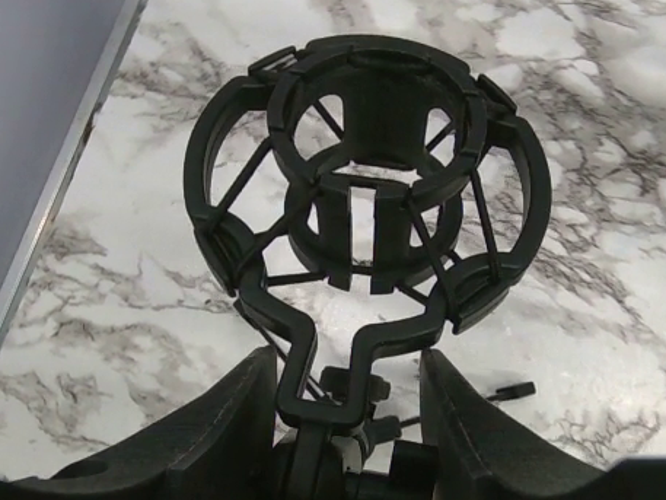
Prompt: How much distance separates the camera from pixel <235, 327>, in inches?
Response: 13.9 inches

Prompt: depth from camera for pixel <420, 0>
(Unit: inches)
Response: 15.8 inches

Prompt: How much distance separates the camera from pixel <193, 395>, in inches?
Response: 13.5 inches

